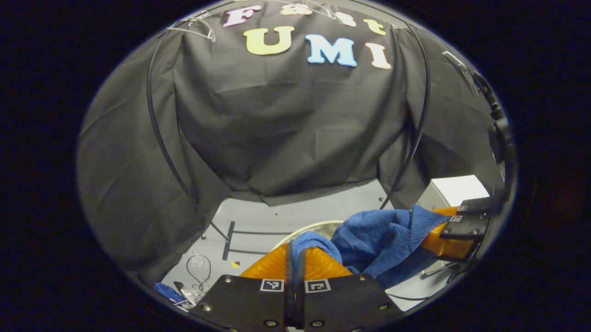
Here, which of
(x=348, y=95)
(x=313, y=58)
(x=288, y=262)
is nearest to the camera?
(x=288, y=262)

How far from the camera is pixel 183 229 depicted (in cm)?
70.2

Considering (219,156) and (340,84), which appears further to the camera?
(219,156)

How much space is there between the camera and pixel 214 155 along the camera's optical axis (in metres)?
0.860

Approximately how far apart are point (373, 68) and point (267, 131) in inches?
31.90

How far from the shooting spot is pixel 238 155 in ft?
2.918

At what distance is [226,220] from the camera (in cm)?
90.6

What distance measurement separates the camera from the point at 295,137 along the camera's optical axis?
856 mm

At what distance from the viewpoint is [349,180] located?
3.559ft

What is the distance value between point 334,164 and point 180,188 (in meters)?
1.023

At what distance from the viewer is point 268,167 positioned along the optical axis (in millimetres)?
959

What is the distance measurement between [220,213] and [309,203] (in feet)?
2.172

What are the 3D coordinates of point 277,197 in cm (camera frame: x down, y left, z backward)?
(25.0, 12.8, -105.9)

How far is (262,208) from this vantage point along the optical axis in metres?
0.989

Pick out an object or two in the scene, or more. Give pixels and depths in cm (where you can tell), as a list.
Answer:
- blue ribbed garment [378, 237]
- black floor bar [230, 233]: 81.0 cm
- white box [454, 189]

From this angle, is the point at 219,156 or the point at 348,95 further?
the point at 219,156

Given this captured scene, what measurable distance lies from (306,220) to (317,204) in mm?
155

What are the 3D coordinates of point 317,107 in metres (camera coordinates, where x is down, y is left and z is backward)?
(-0.381, -0.126, -0.761)
